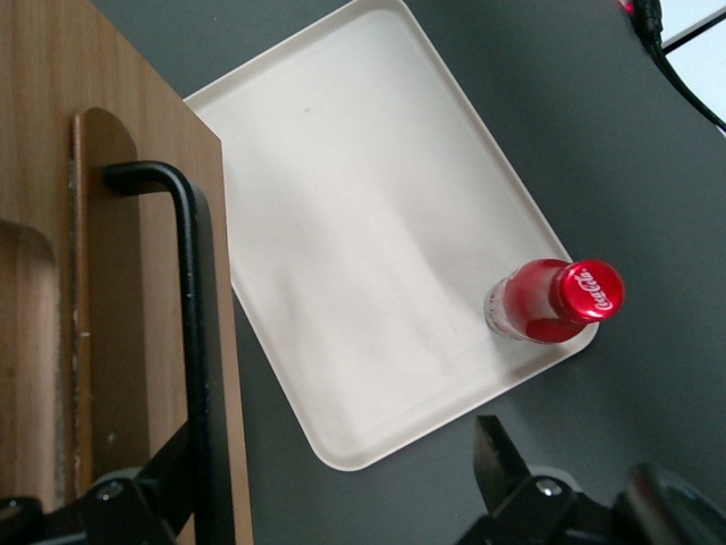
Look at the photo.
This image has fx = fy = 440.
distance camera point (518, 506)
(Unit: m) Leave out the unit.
0.089
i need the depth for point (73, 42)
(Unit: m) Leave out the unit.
0.149
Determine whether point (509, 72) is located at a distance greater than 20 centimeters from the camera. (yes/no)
yes
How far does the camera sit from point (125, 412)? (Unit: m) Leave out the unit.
0.142
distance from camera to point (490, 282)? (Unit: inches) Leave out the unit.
15.1
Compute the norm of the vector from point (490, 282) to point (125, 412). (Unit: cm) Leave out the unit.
30.7
